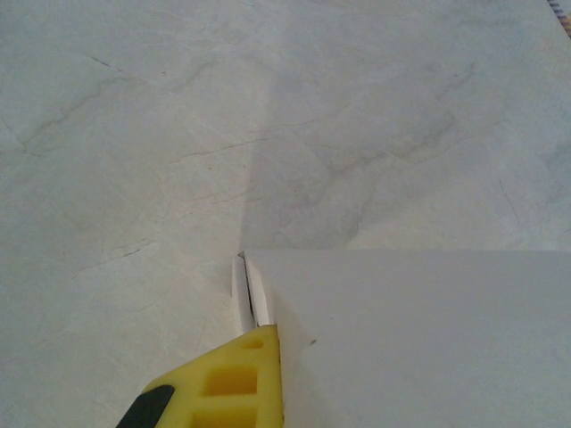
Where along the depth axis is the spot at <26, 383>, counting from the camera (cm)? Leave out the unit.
13.9
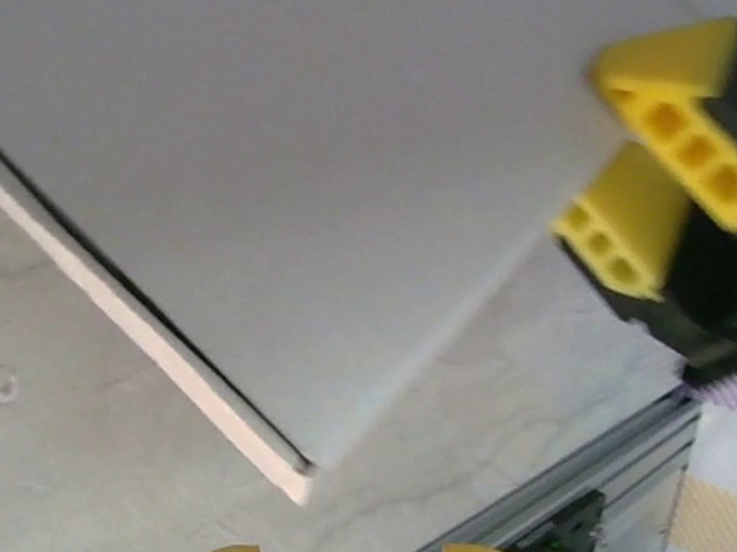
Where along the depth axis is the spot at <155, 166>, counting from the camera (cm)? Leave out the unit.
15.7
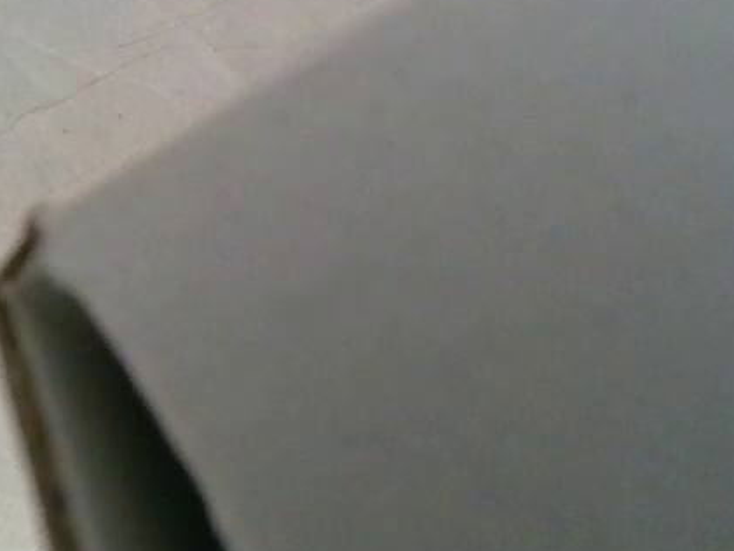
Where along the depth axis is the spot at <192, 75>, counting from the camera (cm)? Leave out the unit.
25.7
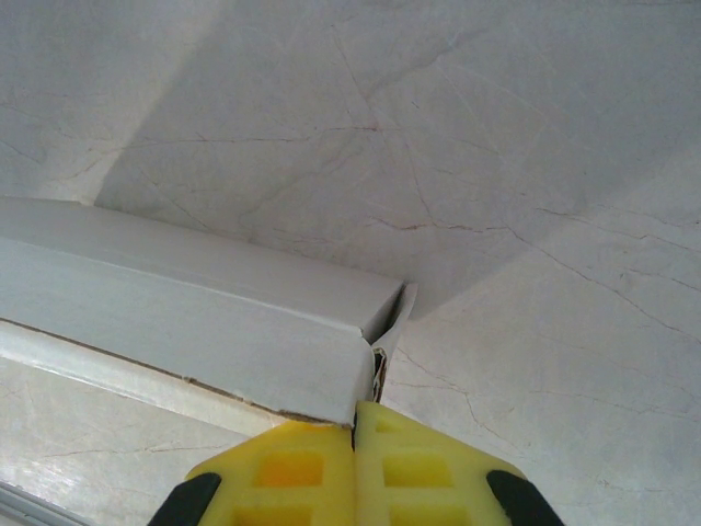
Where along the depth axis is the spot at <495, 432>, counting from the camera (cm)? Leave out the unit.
21.9
